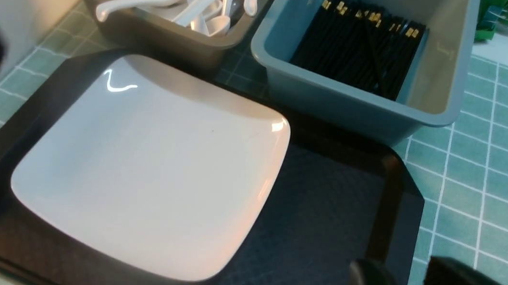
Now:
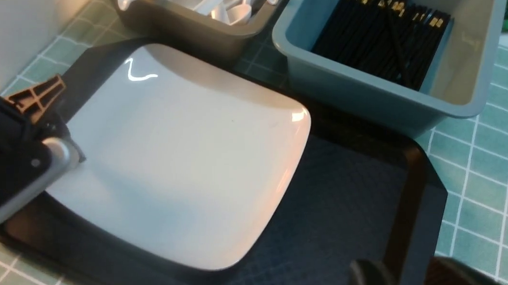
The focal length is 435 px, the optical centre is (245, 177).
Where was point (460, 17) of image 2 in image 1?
[435, 27]
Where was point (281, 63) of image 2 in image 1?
[260, 73]
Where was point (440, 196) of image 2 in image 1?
[417, 204]
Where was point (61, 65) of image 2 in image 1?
[39, 76]
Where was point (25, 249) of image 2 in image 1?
[1, 263]
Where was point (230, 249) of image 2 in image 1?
[211, 259]
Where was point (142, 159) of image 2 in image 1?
[122, 170]
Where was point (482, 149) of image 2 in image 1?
[458, 156]
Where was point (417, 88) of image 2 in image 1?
[394, 98]
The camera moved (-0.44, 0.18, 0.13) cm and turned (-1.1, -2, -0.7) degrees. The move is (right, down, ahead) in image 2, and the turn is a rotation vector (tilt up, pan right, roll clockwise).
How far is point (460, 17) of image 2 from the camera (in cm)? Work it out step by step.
In image 1: (435, 27)
Lens distortion: small
Without the rotation = (435, 27) rotated by (1.1, 2, 0.7) degrees = (457, 18)
Shift in x = 457 - 460 = -3 px, too small to triangulate
Depth ~ 61.1 cm
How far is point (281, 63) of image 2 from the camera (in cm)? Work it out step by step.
In image 1: (260, 73)
Lens distortion: small
Without the rotation = (260, 73) rotated by (1.1, 2, 0.7) degrees = (277, 64)
Shift in x = 277 - 281 = -4 px, too small to triangulate
Depth ~ 57.4 cm
